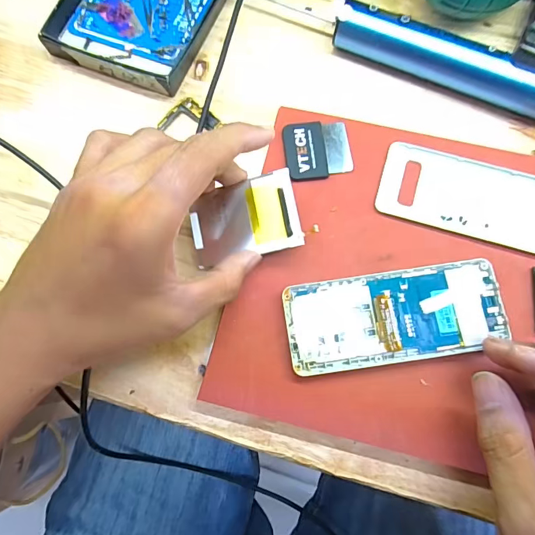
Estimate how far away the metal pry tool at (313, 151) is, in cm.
26.1
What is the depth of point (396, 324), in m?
0.230
